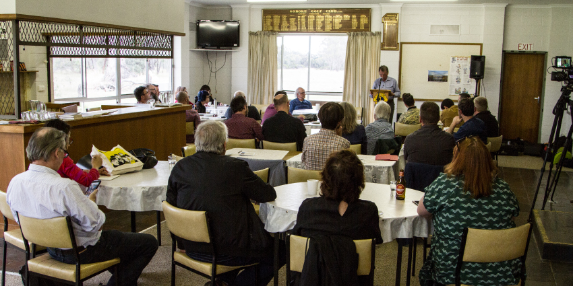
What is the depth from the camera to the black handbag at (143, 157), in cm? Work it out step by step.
Edges: (129, 152), (154, 152)
Actual size parallel to the image plane ~ 21.7 cm
Size in the image = 154 - 129 = 25 px
Focal length ~ 480 px
Distance from the camera = focal length * actual size / size in the image = 480 * 21.7 / 25 = 416.6 cm
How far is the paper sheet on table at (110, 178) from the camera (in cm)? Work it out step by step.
Edges: (99, 176), (120, 176)
Actual size parallel to the image plane ~ 16.0 cm
Size in the image = 120 - 99 = 21 px
Distance from the camera = focal length * actual size / size in the image = 480 * 16.0 / 21 = 365.7 cm
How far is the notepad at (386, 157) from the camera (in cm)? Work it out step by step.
Edges: (375, 156), (398, 157)
Actual size parallel to the image plane ~ 21.9 cm
Size in the image = sqrt((398 - 375)**2 + (157 - 156)**2) = 23 px
Distance from the camera = focal length * actual size / size in the image = 480 * 21.9 / 23 = 457.0 cm
